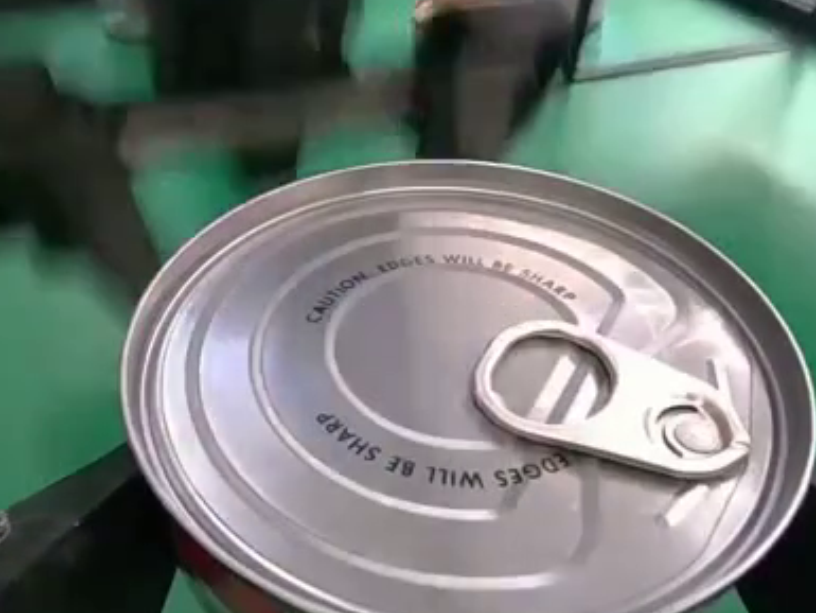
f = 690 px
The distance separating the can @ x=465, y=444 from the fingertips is 31 mm.
